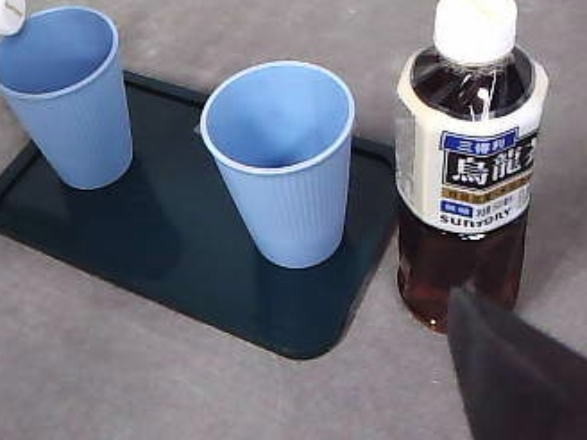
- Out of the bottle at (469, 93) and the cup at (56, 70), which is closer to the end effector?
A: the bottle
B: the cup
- A: the bottle
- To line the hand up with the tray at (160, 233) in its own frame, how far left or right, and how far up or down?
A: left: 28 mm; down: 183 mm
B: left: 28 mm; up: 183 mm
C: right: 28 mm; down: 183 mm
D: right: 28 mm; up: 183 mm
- A: left: 28 mm; down: 183 mm
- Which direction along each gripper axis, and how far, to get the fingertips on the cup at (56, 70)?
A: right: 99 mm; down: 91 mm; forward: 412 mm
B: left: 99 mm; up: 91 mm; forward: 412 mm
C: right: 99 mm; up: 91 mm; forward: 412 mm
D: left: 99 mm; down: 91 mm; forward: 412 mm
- D: left: 99 mm; down: 91 mm; forward: 412 mm
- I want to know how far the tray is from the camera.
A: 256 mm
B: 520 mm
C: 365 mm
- B: 520 mm
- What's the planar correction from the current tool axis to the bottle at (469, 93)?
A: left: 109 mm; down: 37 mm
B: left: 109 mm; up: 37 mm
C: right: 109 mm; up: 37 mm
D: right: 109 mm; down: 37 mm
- D: right: 109 mm; down: 37 mm
